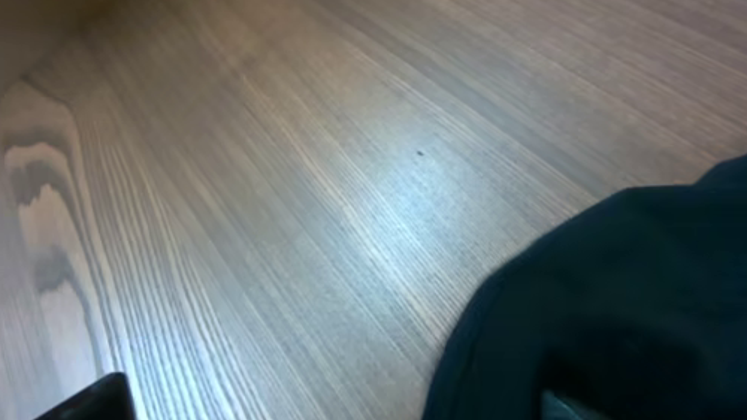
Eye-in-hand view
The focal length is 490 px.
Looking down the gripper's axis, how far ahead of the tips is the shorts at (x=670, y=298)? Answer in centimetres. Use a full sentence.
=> Moving straight along its axis, the tool tip reaches the level of the shorts at (x=670, y=298) after 15.3 centimeters.
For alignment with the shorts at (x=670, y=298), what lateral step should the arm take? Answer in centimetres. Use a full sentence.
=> Lining my fingers up with the shorts at (x=670, y=298) takes a sideways move of 18.4 centimeters right.
